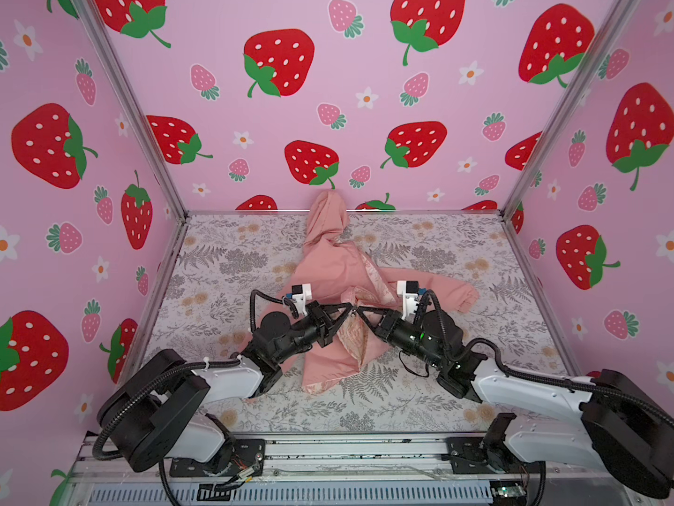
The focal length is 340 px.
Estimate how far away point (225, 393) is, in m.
0.570
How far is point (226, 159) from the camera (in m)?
1.111
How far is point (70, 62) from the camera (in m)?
0.755
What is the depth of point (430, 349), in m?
0.649
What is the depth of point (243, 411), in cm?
82.2
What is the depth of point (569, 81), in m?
0.916
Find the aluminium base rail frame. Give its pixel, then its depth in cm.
(346, 470), 74.5 cm
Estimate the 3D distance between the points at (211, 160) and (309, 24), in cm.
50.8
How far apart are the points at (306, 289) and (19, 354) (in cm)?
54.7
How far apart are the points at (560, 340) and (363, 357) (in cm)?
60.4
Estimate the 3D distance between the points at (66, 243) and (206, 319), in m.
0.391
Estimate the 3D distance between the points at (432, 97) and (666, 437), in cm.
83.9
